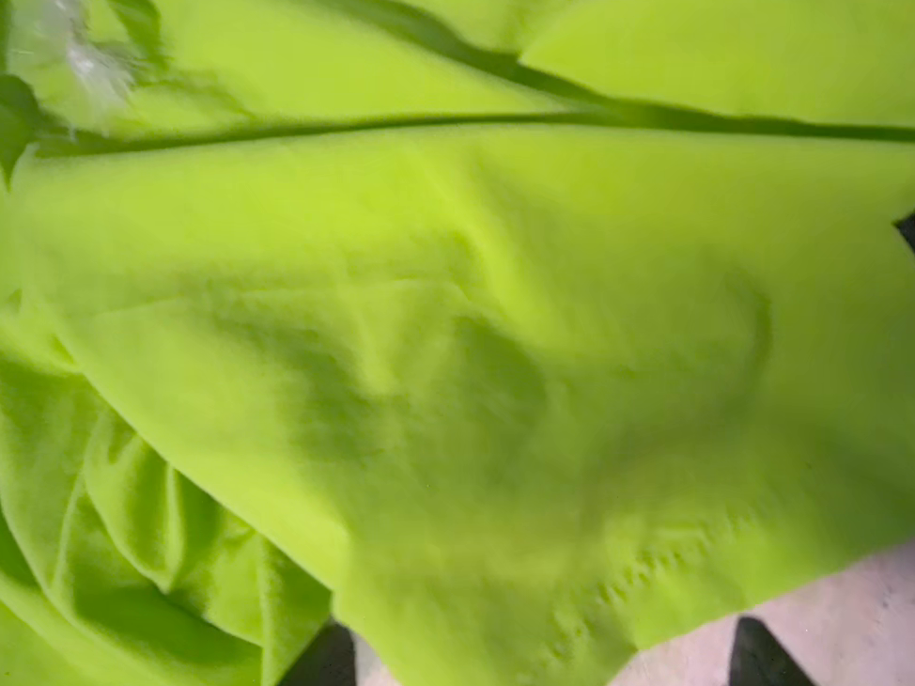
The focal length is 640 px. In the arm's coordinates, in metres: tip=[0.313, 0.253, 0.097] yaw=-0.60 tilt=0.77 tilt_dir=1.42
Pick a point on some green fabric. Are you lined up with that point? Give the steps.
Green fabric: at (461, 334)
Where the gripper would land, going straight down: (633, 565)
Offset right in the image ≈ -0.044 m
Offset up in the image ≈ 0.055 m
Image right, in the arm's axes = (cos(yaw), sin(yaw)) = (cos(-0.60), sin(-0.60)) = (0.825, -0.565)
Image up, in the arm's axes = (-sin(yaw), cos(yaw)) = (0.565, 0.825)
Move = offset right · image right + offset up · image up = -0.044 · (0.825, -0.565) + 0.055 · (0.565, 0.825) = (-0.005, 0.070) m
Target = tip + move = (0.313, 0.253) + (-0.005, 0.070) = (0.308, 0.323) m
Distance to move = √((-0.005)² + 0.070²) = 0.070 m
Lined up (within 0.02 m)? 0.070 ≥ 0.02, so no
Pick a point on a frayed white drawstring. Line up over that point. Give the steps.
Frayed white drawstring: at (104, 75)
Where the gripper would land, going straight down: (633, 565)
Offset right in the image ≈ -0.192 m
Offset up in the image ≈ 0.156 m
Image right, in the arm's axes = (cos(yaw), sin(yaw)) = (cos(-0.60), sin(-0.60)) = (0.825, -0.565)
Image up, in the arm's axes = (-sin(yaw), cos(yaw)) = (0.565, 0.825)
Move = offset right · image right + offset up · image up = -0.192 · (0.825, -0.565) + 0.156 · (0.565, 0.825) = (-0.070, 0.237) m
Target = tip + move = (0.313, 0.253) + (-0.070, 0.237) = (0.243, 0.490) m
Distance to move = √((-0.070)² + 0.237²) = 0.247 m
Lined up before moving (within 0.02 m)? 0.247 ≥ 0.02, so no
